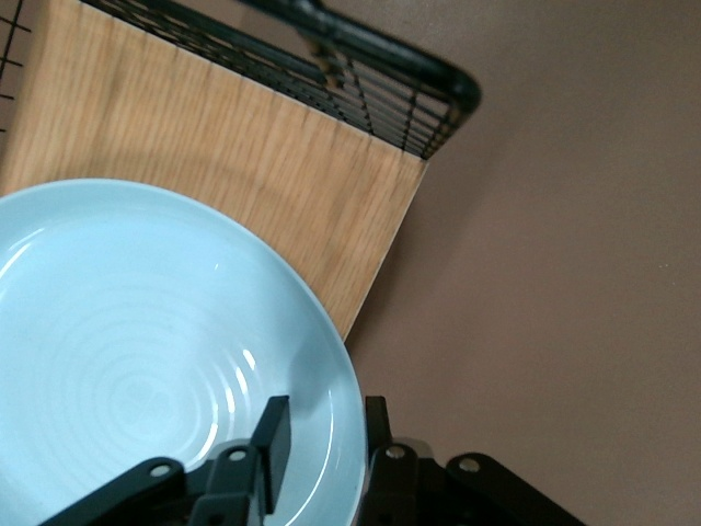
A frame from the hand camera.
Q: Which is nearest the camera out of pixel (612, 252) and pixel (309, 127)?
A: pixel (309, 127)
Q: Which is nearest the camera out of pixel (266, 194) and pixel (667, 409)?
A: pixel (266, 194)
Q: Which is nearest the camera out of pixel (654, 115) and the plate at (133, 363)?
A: the plate at (133, 363)
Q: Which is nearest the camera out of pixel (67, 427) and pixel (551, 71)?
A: pixel (67, 427)
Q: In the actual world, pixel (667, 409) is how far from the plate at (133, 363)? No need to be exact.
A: 37 centimeters
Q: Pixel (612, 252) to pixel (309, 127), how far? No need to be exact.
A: 26 centimeters
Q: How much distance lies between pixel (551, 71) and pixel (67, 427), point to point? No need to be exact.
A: 34 centimeters
